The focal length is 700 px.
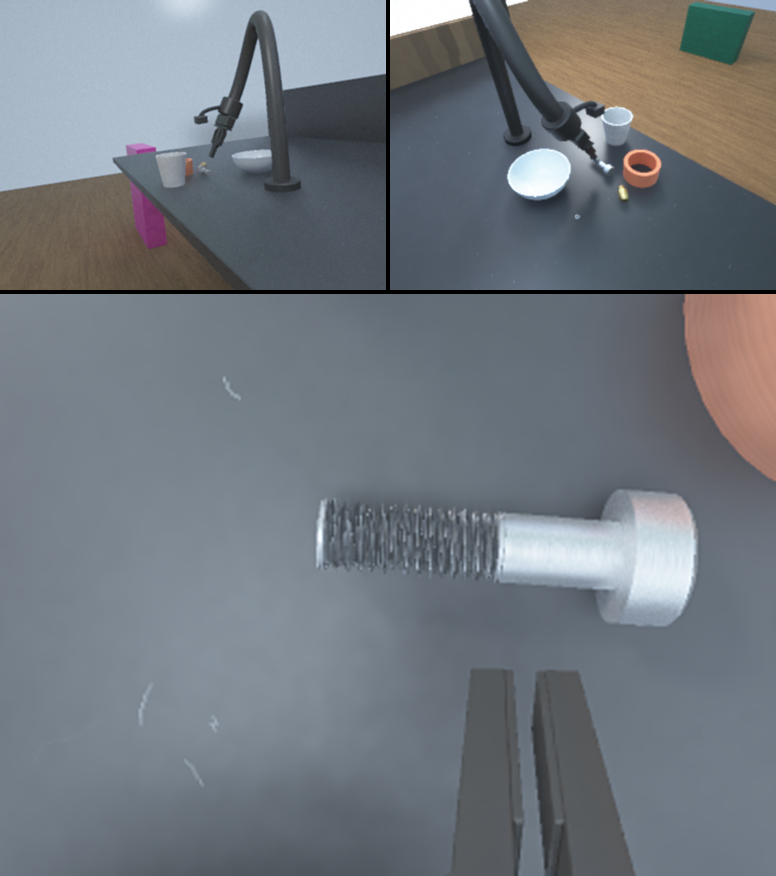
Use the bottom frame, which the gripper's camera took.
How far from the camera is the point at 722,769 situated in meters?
0.174

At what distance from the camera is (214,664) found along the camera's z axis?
0.567 feet

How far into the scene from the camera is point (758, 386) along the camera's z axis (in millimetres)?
140

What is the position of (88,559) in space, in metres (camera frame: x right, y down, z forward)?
(-0.068, -0.006, 0.171)

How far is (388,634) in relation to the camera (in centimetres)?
17.2

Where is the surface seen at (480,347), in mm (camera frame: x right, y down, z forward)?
(22, -57, 165)

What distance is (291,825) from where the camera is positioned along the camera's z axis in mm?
176

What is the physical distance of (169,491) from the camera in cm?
16.9

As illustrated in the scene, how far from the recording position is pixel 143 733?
0.573ft

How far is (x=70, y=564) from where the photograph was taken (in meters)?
0.171

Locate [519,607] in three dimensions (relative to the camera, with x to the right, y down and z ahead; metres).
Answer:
(0.033, 0.006, 0.171)

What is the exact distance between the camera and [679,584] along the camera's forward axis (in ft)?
0.459
